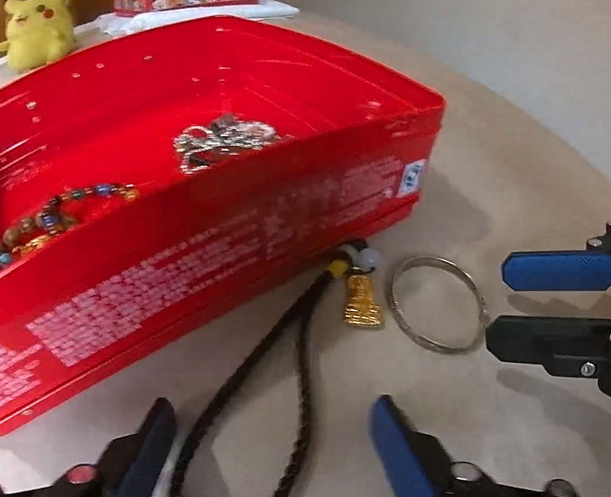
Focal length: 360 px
The vector from the surface at (448, 268) to the surface at (93, 55) has a length of 28.7 centimetres.
In camera coordinates, the surface at (299, 301) has a depth of 14.0 centimetres.
The distance from the camera to the surface at (25, 179) comes out to 19.7 centimetres.
From the viewpoint of this photo, the surface at (93, 55) is 21.3 centimetres away.
Between the surface at (343, 260) and the surface at (495, 351), the one that lies farther from the camera is the surface at (343, 260).
The surface at (148, 271) sits 9.7 centimetres from the camera.
In the real scene, the surface at (343, 260) and the surface at (148, 271) are separated by 8.3 centimetres, point to point.
